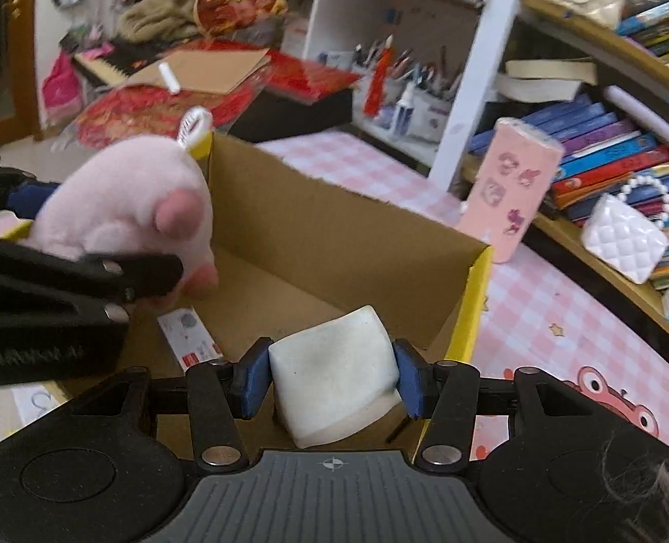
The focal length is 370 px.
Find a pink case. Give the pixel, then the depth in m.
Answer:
[510,185], 0.369 m

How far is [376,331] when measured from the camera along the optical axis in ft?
0.449

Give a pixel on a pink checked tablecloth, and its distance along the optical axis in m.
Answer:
(535, 295), 0.403 m

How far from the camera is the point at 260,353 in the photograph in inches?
4.91

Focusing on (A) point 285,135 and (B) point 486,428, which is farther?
(A) point 285,135

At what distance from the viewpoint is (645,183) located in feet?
1.231

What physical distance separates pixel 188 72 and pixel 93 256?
665 millimetres

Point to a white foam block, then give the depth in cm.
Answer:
[334,368], 12.8 cm

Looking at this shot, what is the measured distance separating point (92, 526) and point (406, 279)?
0.252m

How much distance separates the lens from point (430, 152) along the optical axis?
651 mm

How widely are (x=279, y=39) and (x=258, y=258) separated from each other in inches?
30.53

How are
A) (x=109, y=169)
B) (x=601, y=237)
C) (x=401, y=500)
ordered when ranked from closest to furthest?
(x=401, y=500), (x=109, y=169), (x=601, y=237)

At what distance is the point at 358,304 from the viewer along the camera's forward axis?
0.306 metres

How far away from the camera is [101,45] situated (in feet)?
2.733

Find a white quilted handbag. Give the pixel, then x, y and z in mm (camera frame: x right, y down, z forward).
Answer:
(626, 235), at (391, -44, 390)

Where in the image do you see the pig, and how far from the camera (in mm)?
(128, 200), 121 mm

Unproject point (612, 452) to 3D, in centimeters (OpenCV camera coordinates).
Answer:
(5.1, 3.4, 4.9)

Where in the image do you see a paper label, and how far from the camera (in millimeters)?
(191,338), 251 millimeters

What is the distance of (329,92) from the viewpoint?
1.954ft

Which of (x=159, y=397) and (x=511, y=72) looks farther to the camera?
(x=511, y=72)

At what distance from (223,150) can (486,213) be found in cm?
29.1

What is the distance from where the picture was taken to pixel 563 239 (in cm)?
45.4

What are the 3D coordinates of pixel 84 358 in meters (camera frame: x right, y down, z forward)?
(-0.065, 0.024, 0.081)
